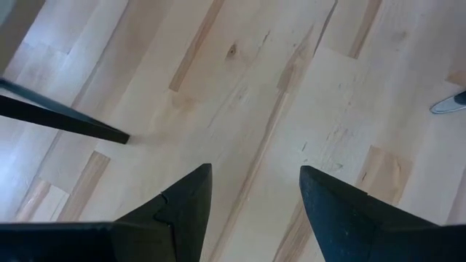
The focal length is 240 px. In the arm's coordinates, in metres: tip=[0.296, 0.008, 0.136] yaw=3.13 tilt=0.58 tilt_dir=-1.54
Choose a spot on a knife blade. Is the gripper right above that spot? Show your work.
Knife blade: at (453, 104)
Where the gripper would land: (250, 182)
Offset right in the image ≈ 0.203 m
Offset up in the image ≈ 0.074 m
Image right, in the arm's axes = (cos(yaw), sin(yaw)) = (cos(3.13), sin(3.13)) = (-1.000, 0.012)
Image up, in the arm's axes = (-sin(yaw), cos(yaw)) = (-0.012, -1.000)
Move = offset right × image right + offset up × image up = 0.203 × (-1.000, 0.012) + 0.074 × (-0.012, -1.000) = (-0.204, -0.072) m
Target = tip + move = (0.296, 0.008) + (-0.204, -0.072) = (0.092, -0.064) m
Length of the move = √((-0.204)² + (-0.072)²) = 0.216 m
Lined up (within 0.02 m)? 0.216 ≥ 0.02, so no
